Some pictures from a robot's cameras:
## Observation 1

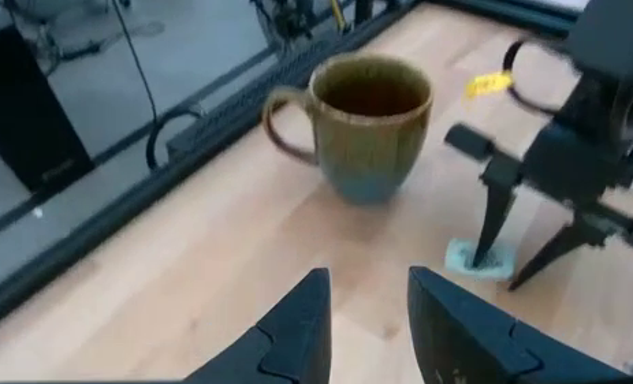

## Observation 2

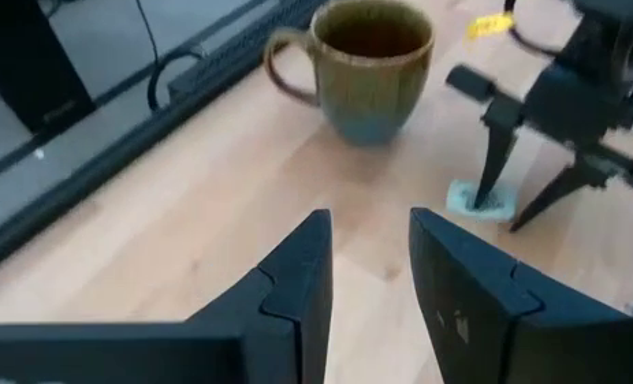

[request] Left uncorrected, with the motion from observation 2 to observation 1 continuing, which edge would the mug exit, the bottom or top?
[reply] bottom
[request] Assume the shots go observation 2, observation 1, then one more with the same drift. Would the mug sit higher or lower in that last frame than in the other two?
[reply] lower
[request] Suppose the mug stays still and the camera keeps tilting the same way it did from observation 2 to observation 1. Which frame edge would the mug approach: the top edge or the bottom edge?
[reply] the bottom edge
